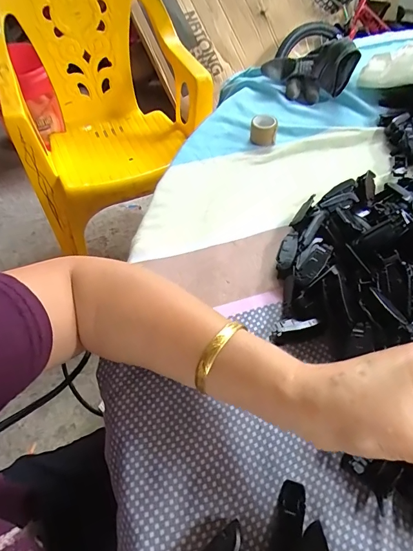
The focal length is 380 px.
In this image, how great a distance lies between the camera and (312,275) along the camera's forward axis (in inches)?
12.93

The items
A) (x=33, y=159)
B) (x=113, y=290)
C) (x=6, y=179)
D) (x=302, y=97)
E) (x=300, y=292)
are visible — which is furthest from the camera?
(x=6, y=179)

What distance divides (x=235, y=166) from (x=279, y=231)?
12.4 cm

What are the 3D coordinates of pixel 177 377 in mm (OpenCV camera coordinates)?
(-21, 73, 268)

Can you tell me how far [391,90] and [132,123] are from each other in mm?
1025

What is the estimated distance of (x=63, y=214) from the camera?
1.174 meters

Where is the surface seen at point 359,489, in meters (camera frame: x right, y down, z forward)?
(0.106, 0.149, 0.261)

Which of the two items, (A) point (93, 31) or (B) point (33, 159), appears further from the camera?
(A) point (93, 31)

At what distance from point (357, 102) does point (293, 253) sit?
325mm

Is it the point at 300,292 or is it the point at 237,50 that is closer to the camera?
the point at 300,292

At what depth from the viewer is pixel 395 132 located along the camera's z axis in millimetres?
484

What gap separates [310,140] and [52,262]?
35.4 cm

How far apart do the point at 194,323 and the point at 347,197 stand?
25.0 centimetres

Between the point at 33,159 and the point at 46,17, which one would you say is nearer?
the point at 33,159

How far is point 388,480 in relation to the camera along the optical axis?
9.79 inches

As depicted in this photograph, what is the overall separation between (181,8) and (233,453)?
84.25 inches

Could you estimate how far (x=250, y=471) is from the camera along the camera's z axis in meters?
0.266

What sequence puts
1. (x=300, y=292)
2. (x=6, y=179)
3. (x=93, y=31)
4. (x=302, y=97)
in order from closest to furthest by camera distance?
(x=300, y=292), (x=302, y=97), (x=93, y=31), (x=6, y=179)

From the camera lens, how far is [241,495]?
0.846 ft

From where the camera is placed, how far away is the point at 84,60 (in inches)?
48.70

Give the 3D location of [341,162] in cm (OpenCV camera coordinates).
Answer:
(17.6, -14.8, 49.0)

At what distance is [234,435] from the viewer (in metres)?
0.280

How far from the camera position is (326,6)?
1.884 metres
